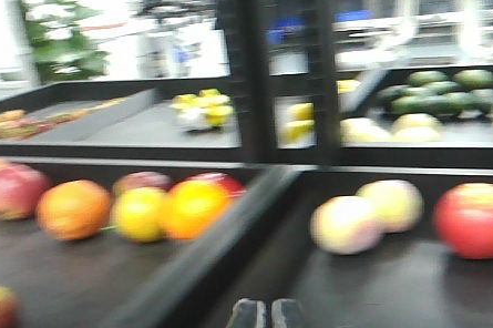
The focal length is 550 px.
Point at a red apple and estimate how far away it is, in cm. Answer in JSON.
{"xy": [17, 187], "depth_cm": 94.4}
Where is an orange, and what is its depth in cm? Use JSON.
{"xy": [73, 209], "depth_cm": 83.4}
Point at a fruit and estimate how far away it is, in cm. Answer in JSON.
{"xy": [482, 218], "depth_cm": 65.0}
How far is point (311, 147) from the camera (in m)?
0.97
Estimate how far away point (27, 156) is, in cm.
121.4
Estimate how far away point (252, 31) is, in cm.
86.5
